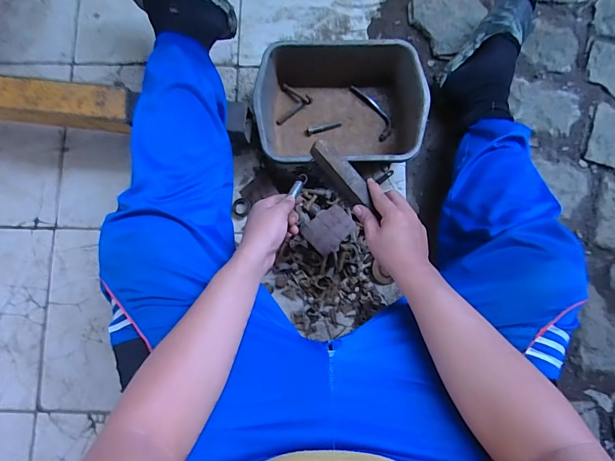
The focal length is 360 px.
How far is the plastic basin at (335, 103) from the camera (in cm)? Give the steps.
Edges: (252, 101), (430, 101)
Physical span ≈ 38.2 cm
Apparent span = 430 - 252 = 178 px
Depth = focal length × physical span / apparent span = 360 × 38.2 / 178 = 77.3 cm
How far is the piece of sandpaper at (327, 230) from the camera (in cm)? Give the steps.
Edges: (344, 210), (311, 245)
Physical span ≈ 10.0 cm
Apparent span = √((344 - 311)² + (245 - 210)²) = 48 px
Depth = focal length × physical span / apparent span = 360 × 10.0 / 48 = 75.0 cm
